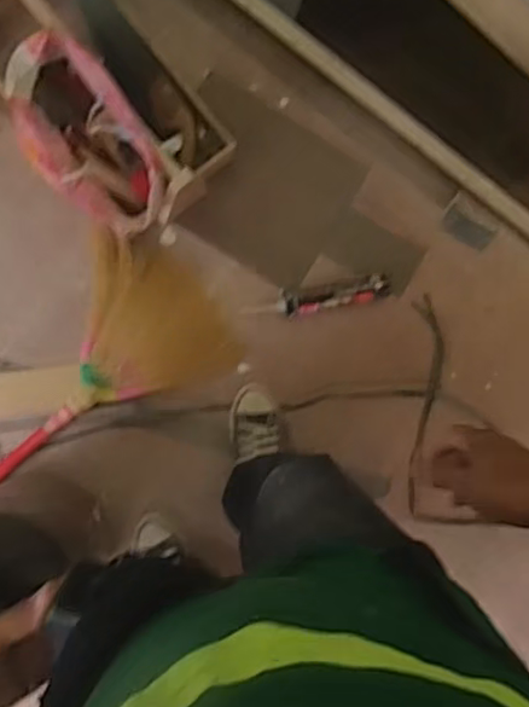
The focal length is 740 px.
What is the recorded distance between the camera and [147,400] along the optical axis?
4.769ft

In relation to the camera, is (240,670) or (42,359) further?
(42,359)

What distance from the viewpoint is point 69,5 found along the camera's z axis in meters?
1.367

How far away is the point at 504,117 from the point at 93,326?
3.707 ft

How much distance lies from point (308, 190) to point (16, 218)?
56.3 cm

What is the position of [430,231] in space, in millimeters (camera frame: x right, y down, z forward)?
(333, -244, 1484)

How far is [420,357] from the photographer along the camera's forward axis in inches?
58.50

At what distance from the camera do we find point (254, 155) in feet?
4.739

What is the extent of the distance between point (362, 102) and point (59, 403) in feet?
2.714

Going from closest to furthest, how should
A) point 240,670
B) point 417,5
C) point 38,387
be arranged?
point 240,670 < point 38,387 < point 417,5

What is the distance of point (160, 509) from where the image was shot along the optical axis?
4.866 ft

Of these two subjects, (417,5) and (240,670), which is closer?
(240,670)

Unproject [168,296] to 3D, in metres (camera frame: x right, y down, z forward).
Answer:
(-0.184, -0.108, 1.420)

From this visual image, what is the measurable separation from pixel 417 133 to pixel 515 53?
239 mm

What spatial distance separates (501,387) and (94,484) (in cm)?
84.8

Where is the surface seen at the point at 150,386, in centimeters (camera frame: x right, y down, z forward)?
(-22.3, 6.4, 144.4)

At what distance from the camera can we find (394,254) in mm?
1502

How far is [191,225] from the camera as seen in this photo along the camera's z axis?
4.766 feet

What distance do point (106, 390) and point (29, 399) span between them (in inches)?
5.71

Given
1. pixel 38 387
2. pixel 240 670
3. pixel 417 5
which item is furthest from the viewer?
pixel 417 5

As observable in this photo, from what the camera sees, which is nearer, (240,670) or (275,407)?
(240,670)

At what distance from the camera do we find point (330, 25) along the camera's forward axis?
1.973 meters

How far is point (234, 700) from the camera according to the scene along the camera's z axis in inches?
13.78
